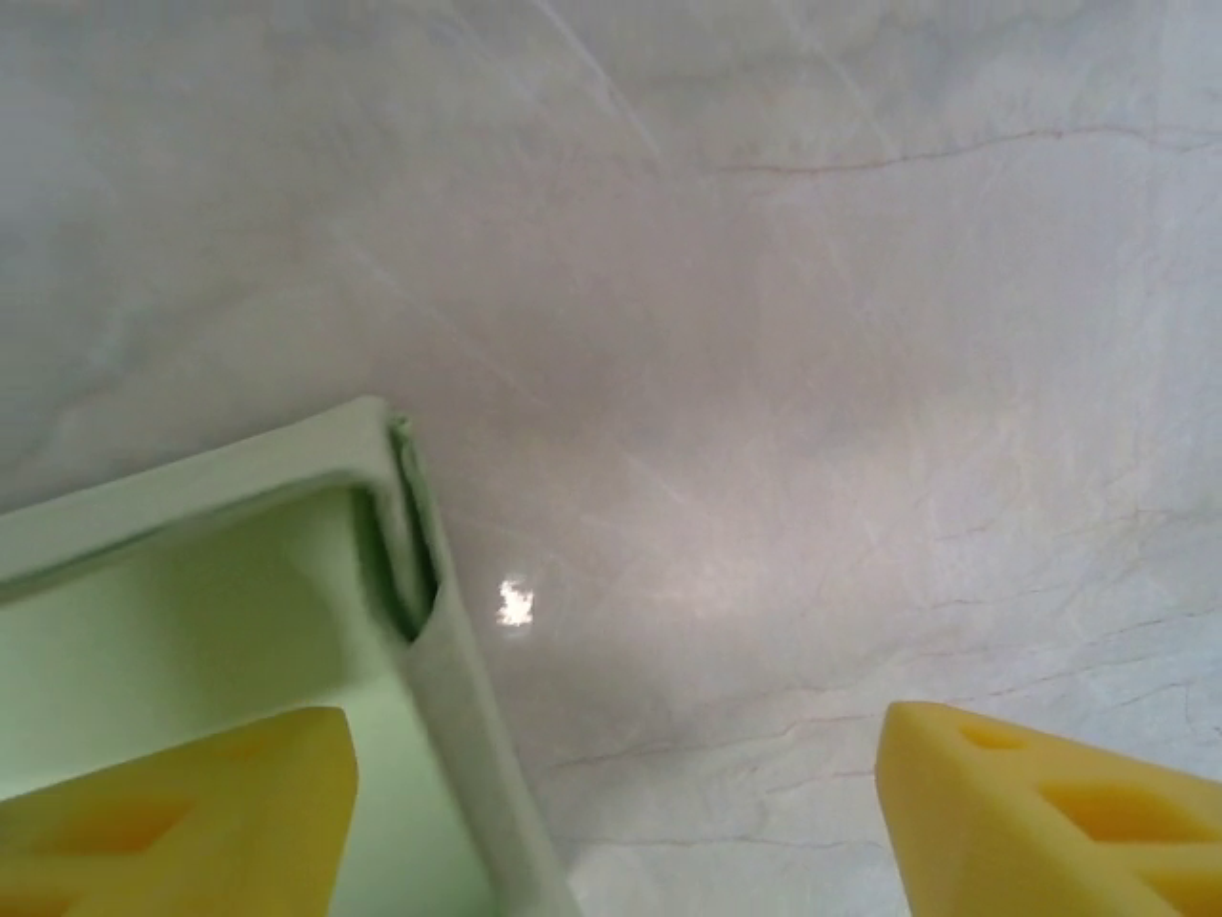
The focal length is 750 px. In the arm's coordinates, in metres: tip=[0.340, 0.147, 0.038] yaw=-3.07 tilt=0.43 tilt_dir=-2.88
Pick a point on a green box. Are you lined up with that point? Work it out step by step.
Green box: at (209, 593)
Where the gripper would land: (544, 633)
Error right in the picture ≈ -0.043 m
Error up in the picture ≈ 0.021 m
Picture right, in the arm's axes = (cos(yaw), sin(yaw)) = (cos(-3.07), sin(-3.07)) = (-0.997, -0.072)
Picture up, in the arm's axes = (-sin(yaw), cos(yaw)) = (0.072, -0.997)
Move = error right × picture right + error up × picture up = -0.043 × (-0.997, -0.072) + 0.021 × (0.072, -0.997) = (0.044, -0.018) m
New position = tip + move = (0.340, 0.147) + (0.044, -0.018) = (0.384, 0.129) m
Length of the move = √(0.044² + (-0.018)²) = 0.048 m
Lined up (within 0.02 m)? 0.048 ≥ 0.02, so no
